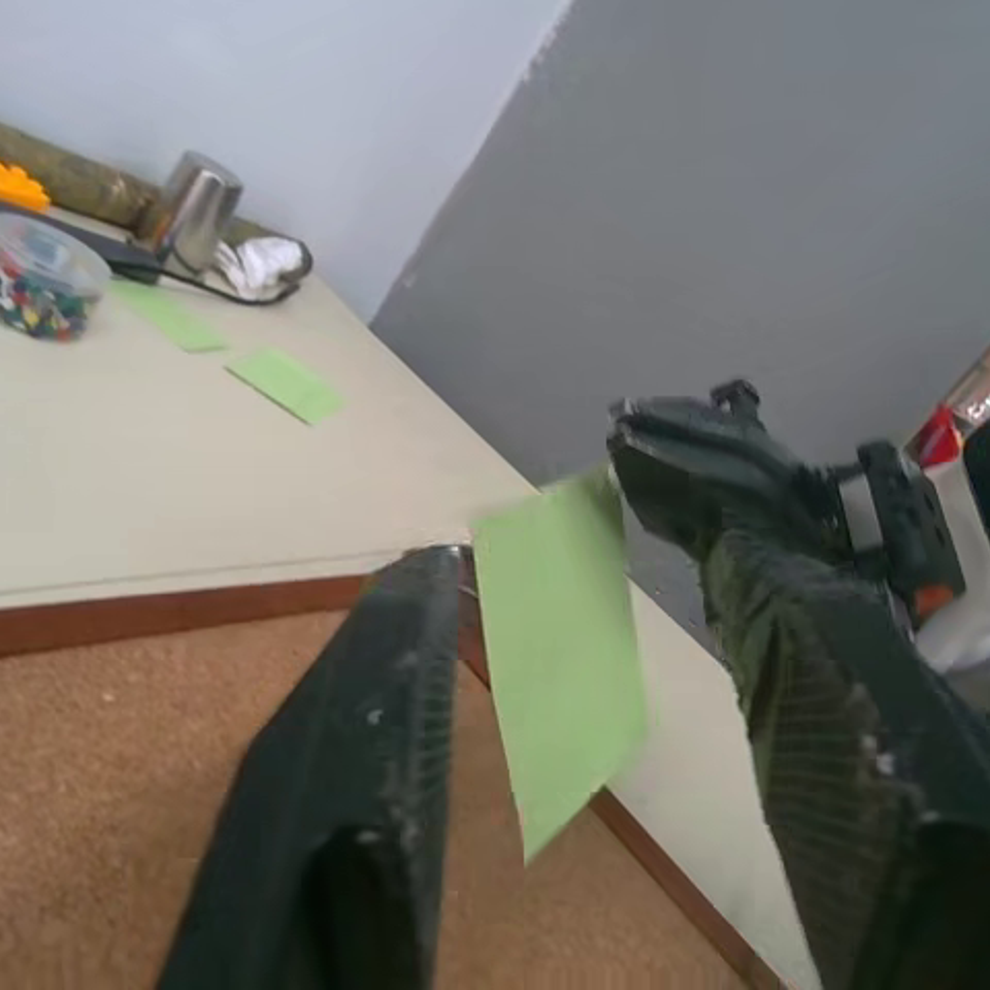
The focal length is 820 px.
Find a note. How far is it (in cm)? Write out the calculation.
Position in the image: (273, 372)
Opposite edges: (248, 357), (332, 413)
Span in pixels = √((332 − 248)² + (413 − 357)²) = 101 px
True span ≈ 7.2 cm
Distance from the camera = focal length × true span / span in pixels = 820 × 7.2 / 101 = 58.5 cm
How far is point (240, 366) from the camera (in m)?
0.56
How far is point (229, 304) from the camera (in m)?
0.65
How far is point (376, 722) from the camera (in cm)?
6.8
